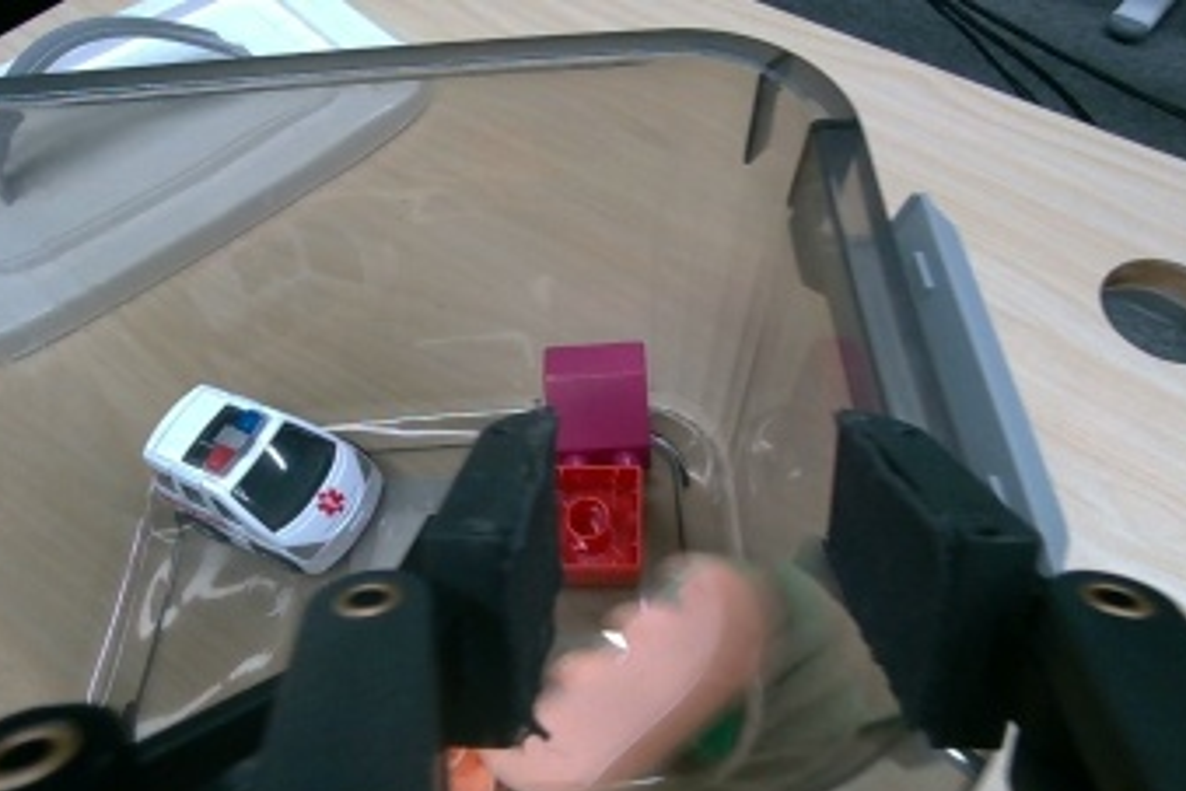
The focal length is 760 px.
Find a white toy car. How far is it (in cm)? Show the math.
Pixel: (264, 474)
Edges: (155, 432), (370, 524)
Size in the image = √((370 - 155)² + (524 - 432)²) = 234 px
Real size ≈ 6.7 cm
Distance from the camera = focal length × real size / size in the image = 760 × 6.7 / 234 = 21.8 cm
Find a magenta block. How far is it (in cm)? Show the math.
Pixel: (596, 397)
Edges: (593, 343), (598, 448)
Size in the image = √((598 - 593)² + (448 - 343)²) = 105 px
Real size ≈ 3.3 cm
Distance from the camera = focal length × real size / size in the image = 760 × 3.3 / 105 = 23.9 cm
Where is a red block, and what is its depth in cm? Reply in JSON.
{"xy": [599, 509], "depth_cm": 22.5}
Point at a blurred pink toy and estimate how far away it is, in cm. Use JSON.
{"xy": [662, 673], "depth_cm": 21.0}
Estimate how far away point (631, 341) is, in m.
0.248
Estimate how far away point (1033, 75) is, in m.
1.313
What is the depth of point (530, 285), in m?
0.229
